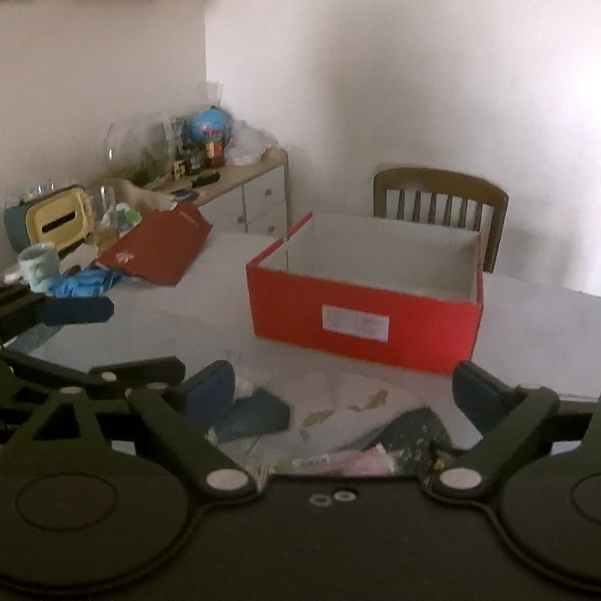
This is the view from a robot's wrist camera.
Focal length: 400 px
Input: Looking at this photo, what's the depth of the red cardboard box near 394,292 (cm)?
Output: 41.7cm
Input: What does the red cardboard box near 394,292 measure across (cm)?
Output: 27.5cm
